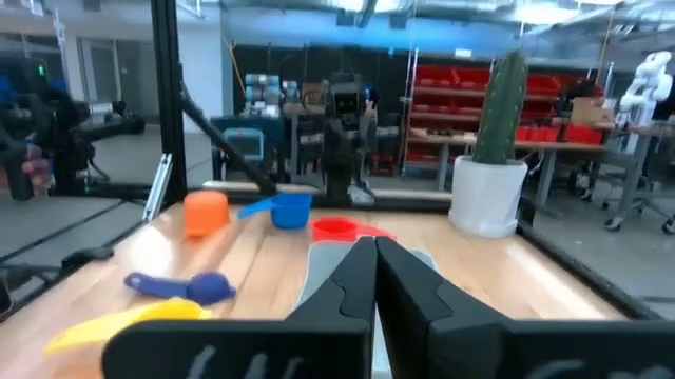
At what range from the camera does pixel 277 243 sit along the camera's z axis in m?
0.575

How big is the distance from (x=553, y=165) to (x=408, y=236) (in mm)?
3474

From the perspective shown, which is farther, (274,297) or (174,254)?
(174,254)

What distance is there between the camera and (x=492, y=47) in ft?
14.022

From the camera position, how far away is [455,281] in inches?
19.11

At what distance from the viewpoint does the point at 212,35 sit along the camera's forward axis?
480.1cm

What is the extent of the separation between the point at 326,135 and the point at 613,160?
3606 mm

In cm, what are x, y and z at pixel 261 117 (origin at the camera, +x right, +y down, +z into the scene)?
(-60.6, -57.4, 264.0)

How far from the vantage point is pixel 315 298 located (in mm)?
66

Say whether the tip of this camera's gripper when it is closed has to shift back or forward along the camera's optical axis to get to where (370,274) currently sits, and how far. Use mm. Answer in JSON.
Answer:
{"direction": "back", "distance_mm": 33}

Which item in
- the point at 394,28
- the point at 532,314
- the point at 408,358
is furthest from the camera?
the point at 394,28

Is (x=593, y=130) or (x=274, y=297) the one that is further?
(x=593, y=130)

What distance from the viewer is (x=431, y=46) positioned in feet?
13.527

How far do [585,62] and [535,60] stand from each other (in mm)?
601

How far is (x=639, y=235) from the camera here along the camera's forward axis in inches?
116.75

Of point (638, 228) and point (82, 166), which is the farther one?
point (638, 228)

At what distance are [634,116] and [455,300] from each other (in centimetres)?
367.2

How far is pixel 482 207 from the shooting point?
0.630m

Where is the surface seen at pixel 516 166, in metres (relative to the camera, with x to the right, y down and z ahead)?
(0.315, -0.044, 0.606)

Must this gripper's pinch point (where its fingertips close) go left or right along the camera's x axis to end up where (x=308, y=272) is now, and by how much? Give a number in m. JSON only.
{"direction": "left", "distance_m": 0.044}

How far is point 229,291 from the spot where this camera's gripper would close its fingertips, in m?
0.360

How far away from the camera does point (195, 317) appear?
0.334 meters

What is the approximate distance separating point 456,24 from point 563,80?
145.2 cm

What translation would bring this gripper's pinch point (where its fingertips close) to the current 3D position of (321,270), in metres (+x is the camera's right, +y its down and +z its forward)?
(-0.031, 0.072, 0.284)

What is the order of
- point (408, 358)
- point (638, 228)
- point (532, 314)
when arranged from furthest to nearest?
point (638, 228) > point (532, 314) > point (408, 358)

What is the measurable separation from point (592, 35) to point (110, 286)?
17.814ft

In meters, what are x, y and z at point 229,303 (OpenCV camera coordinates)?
(-0.132, 0.135, 0.408)
